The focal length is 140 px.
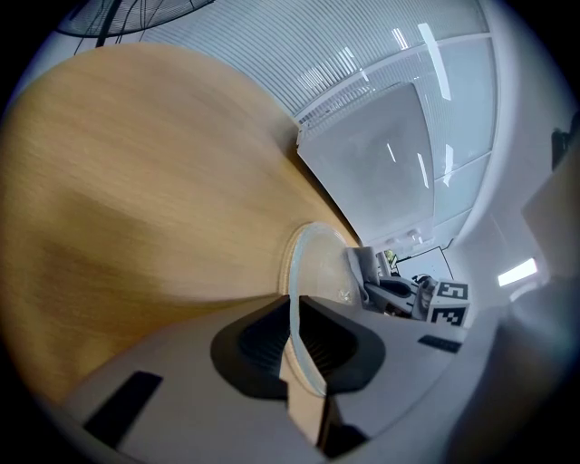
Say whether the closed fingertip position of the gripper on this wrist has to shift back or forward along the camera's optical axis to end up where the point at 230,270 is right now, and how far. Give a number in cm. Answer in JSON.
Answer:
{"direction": "back", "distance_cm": 2.2}

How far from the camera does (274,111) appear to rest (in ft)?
1.038

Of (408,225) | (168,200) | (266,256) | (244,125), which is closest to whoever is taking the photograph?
(168,200)

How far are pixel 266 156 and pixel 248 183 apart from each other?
81 millimetres

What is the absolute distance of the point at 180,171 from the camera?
0.080 metres

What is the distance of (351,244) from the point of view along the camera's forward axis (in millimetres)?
366

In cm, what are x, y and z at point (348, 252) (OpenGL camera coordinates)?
(11.4, -4.1, -25.8)

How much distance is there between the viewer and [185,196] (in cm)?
7.9

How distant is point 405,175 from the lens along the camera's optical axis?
231 millimetres

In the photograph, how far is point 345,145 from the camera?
0.689 ft

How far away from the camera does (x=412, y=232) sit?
35.7 centimetres

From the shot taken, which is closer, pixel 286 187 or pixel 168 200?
pixel 168 200

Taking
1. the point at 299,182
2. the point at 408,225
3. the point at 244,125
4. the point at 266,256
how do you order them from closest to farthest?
the point at 266,256 < the point at 244,125 < the point at 299,182 < the point at 408,225

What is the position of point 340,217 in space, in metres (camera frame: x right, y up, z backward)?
(0.138, 0.042, -0.370)

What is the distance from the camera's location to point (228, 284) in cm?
8.3

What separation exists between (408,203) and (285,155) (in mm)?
319

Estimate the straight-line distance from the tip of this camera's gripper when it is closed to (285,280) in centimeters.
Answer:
2.3

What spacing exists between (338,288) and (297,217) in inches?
4.81

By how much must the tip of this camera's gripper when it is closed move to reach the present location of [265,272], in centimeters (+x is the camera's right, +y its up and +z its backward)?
(-3.0, 2.0, -0.1)

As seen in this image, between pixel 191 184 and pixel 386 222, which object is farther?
pixel 386 222

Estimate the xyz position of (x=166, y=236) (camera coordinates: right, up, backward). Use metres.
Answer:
(-0.071, -0.002, -0.063)

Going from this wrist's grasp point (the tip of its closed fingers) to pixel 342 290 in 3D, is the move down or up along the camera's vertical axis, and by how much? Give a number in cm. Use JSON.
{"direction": "down", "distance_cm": 3.8}

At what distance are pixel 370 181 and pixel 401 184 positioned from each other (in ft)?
0.256

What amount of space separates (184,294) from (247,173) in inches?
4.97

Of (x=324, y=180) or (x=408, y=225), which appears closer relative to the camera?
(x=324, y=180)

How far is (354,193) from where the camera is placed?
0.933 feet
